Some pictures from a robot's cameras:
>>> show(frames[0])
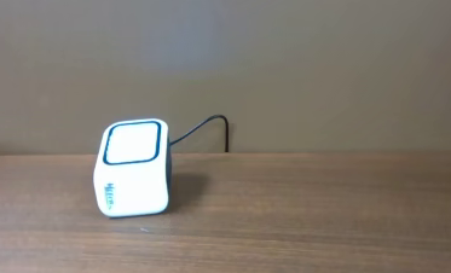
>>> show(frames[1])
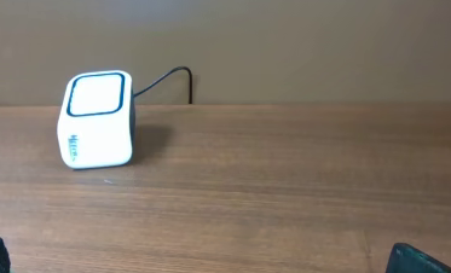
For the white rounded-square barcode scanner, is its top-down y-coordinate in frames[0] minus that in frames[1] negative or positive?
positive
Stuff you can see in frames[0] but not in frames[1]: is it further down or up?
up
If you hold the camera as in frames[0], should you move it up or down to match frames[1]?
down
